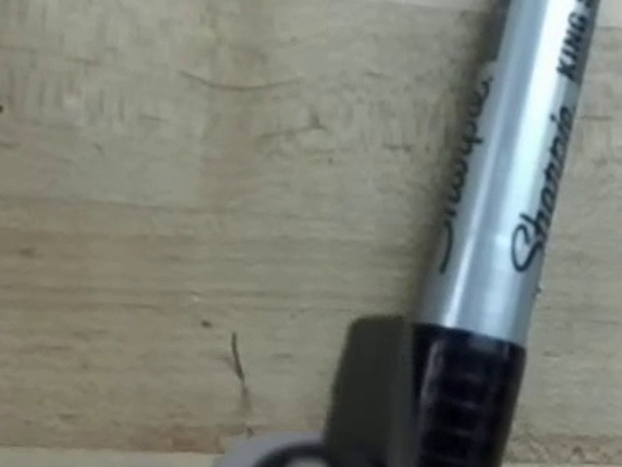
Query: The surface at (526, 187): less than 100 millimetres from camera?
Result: nope
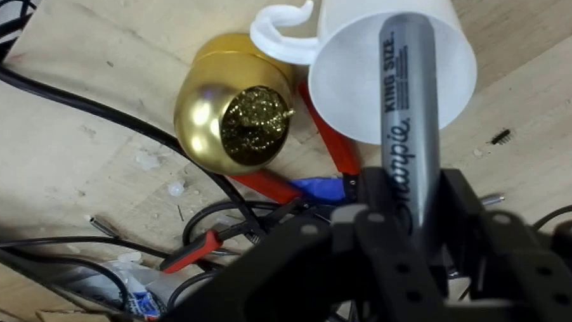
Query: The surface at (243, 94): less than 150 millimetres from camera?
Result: nope
